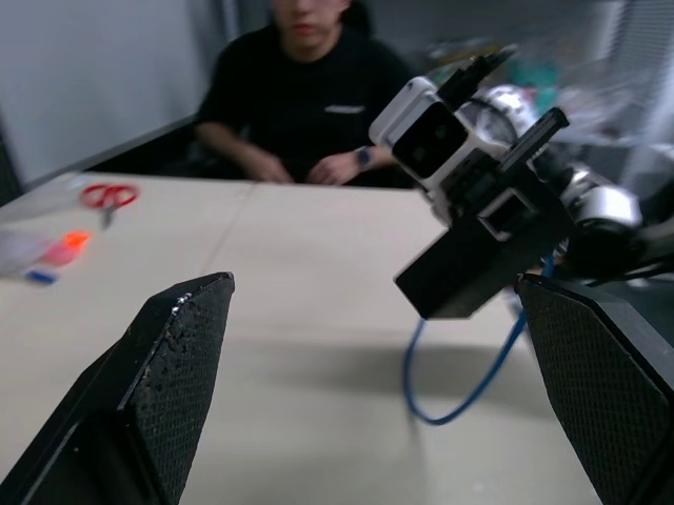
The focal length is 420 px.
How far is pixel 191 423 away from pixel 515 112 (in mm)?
334

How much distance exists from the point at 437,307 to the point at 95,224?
56.9 centimetres

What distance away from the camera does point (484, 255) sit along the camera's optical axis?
221 mm

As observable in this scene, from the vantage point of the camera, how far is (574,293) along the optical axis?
8.1 cm

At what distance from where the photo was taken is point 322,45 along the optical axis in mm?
887

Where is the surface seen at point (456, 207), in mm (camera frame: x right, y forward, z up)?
(71, 248, 28)

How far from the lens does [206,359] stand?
0.275 ft

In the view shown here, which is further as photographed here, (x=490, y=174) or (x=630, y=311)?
(x=490, y=174)

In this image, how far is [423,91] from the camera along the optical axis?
0.783 feet

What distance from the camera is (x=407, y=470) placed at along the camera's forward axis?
308 mm

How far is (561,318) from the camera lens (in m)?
0.084

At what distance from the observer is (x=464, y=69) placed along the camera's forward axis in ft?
0.756

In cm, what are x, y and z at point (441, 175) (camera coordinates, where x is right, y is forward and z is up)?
(6.3, 25.1, 4.8)

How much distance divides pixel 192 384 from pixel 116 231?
60.4 centimetres

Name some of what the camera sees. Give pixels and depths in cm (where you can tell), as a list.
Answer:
- person (304, 94): 92.2 cm
- box (475, 258)

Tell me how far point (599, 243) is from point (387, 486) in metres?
0.259

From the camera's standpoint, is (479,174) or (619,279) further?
(619,279)

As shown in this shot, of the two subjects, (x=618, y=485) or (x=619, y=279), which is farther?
(x=619, y=279)
